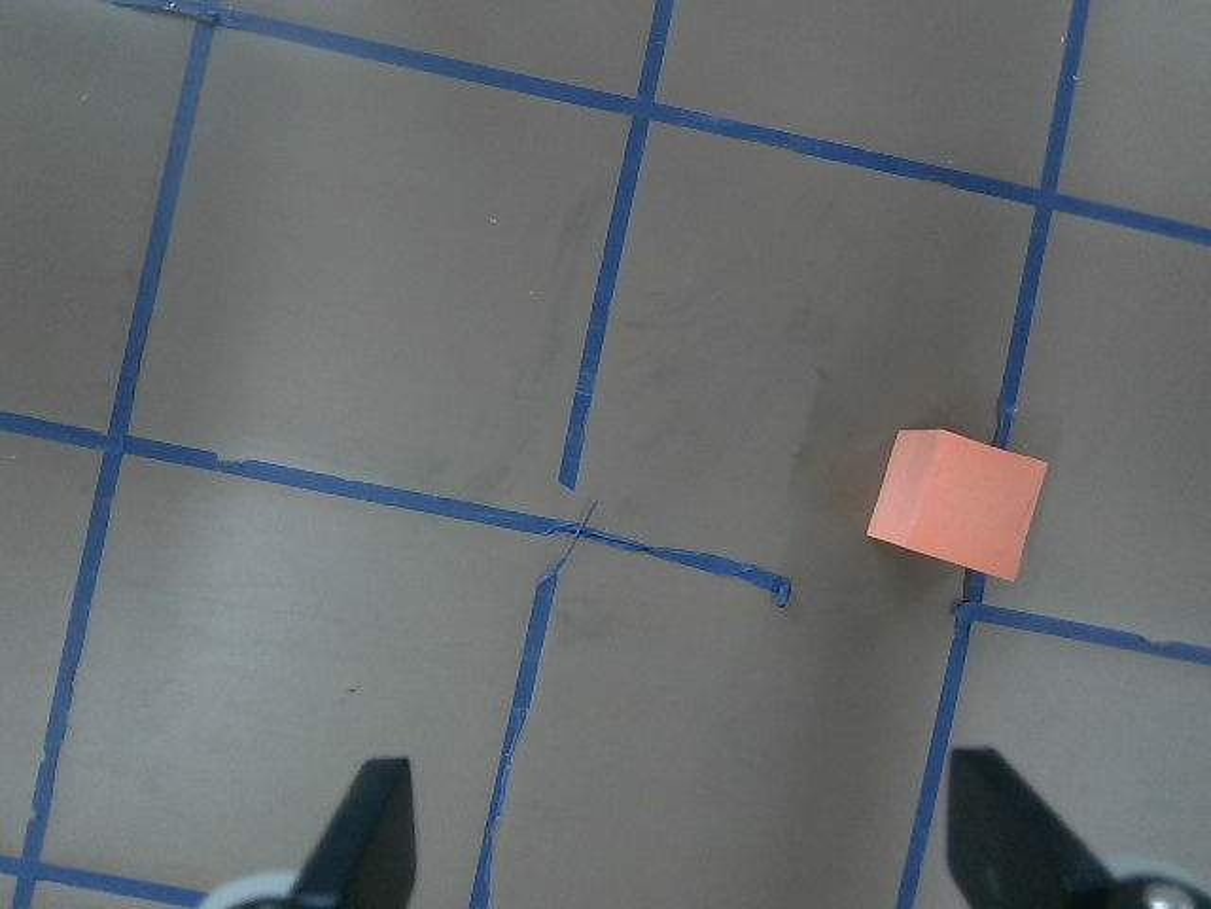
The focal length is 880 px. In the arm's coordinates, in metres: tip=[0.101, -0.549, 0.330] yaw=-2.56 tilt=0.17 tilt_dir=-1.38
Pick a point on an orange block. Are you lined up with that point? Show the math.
Orange block: pixel (956, 497)
Where the gripper would land: (599, 594)
Gap right in the picture ≈ 0.176 m
Gap up in the picture ≈ 0.049 m
Picture right, in the arm's axes = (cos(yaw), sin(yaw)) = (cos(-2.56), sin(-2.56)) = (-0.836, -0.549)
Picture up, in the arm's axes = (-sin(yaw), cos(yaw)) = (0.549, -0.836)
Move = gap right × picture right + gap up × picture up = 0.176 × (-0.836, -0.549) + 0.049 × (0.549, -0.836) = (-0.120, -0.138) m
Goal = tip + move = (0.101, -0.549) + (-0.120, -0.138) = (-0.019, -0.687) m
Distance to move = √((-0.120)² + (-0.138)²) = 0.183 m
Lined up (within 0.02 m)? 0.183 ≥ 0.02, so no
